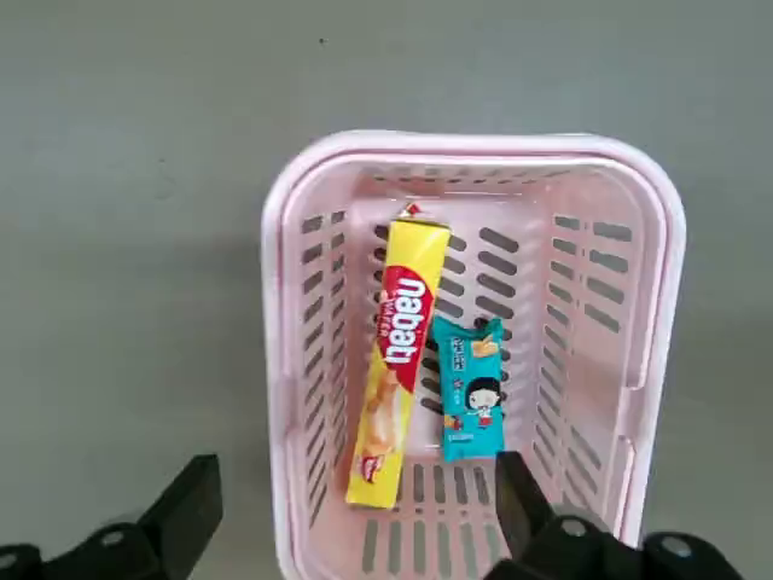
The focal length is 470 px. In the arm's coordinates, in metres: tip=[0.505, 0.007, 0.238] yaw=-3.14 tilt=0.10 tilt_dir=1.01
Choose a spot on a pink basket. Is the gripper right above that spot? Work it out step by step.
Pink basket: at (284, 361)
Where the gripper would land: (387, 334)
Offset right in the picture ≈ -0.049 m
Offset up in the picture ≈ 0.002 m
Picture right, in the arm's axes = (cos(yaw), sin(yaw)) = (cos(-3.14), sin(-3.14)) = (-1.000, -0.002)
Picture up, in the arm's axes = (-sin(yaw), cos(yaw)) = (0.002, -1.000)
Move = offset right * picture right + offset up * picture up = -0.049 * (-1.000, -0.002) + 0.002 * (0.002, -1.000) = (0.049, -0.002) m
Goal = tip + move = (0.505, 0.007) + (0.049, -0.002) = (0.554, 0.005) m
Length of the move = sqrt(0.049^2 + (-0.002)^2) = 0.049 m
Lined up (within 0.02 m)? 0.049 >= 0.02, so no
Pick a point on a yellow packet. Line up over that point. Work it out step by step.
Yellow packet: at (397, 352)
Where the gripper would land: (387, 334)
Offset right in the picture ≈ 0.007 m
Offset up in the picture ≈ -0.011 m
Picture right, in the arm's axes = (cos(yaw), sin(yaw)) = (cos(-3.14), sin(-3.14)) = (-1.000, -0.002)
Picture up, in the arm's axes = (-sin(yaw), cos(yaw)) = (0.002, -1.000)
Move = offset right * picture right + offset up * picture up = 0.007 * (-1.000, -0.002) + (-0.011) * (0.002, -1.000) = (-0.007, 0.011) m
Goal = tip + move = (0.505, 0.007) + (-0.007, 0.011) = (0.498, 0.018) m
Length of the move = sqrt((-0.007)^2 + 0.011^2) = 0.013 m
Lined up to begin with (within 0.02 m)? 0.013 < 0.02, so yes
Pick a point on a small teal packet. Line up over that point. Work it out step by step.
Small teal packet: at (472, 388)
Where the gripper would land: (387, 334)
Offset right in the picture ≈ 0.062 m
Offset up in the picture ≈ -0.061 m
Picture right, in the arm's axes = (cos(yaw), sin(yaw)) = (cos(-3.14), sin(-3.14)) = (-1.000, -0.002)
Picture up, in the arm's axes = (-sin(yaw), cos(yaw)) = (0.002, -1.000)
Move = offset right * picture right + offset up * picture up = 0.062 * (-1.000, -0.002) + (-0.061) * (0.002, -1.000) = (-0.062, 0.061) m
Goal = tip + move = (0.505, 0.007) + (-0.062, 0.061) = (0.443, 0.068) m
Length of the move = sqrt((-0.062)^2 + 0.061^2) = 0.087 m
Lined up to begin with (within 0.02 m)? 0.087 >= 0.02, so no
